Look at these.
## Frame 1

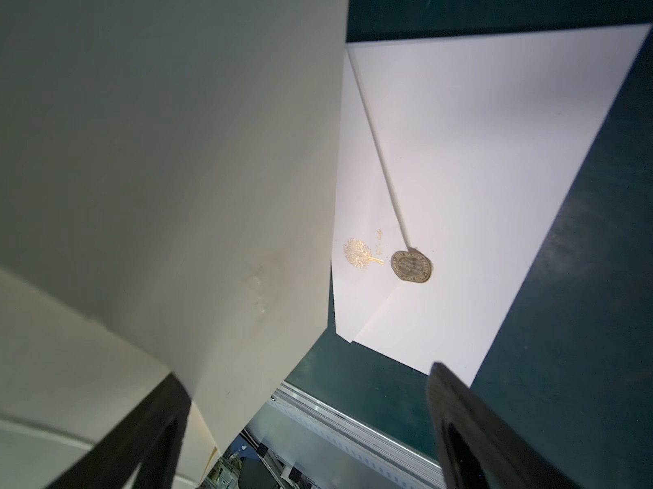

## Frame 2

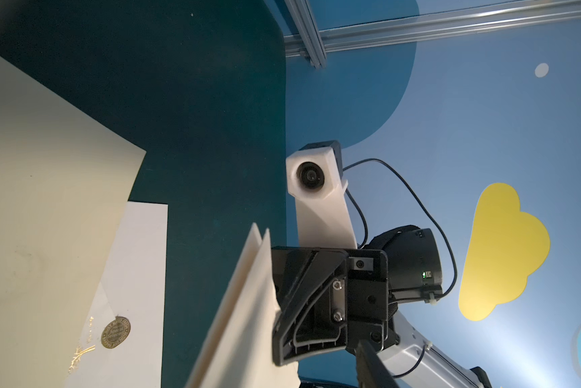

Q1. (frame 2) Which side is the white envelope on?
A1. left

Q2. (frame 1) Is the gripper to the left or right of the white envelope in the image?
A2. left

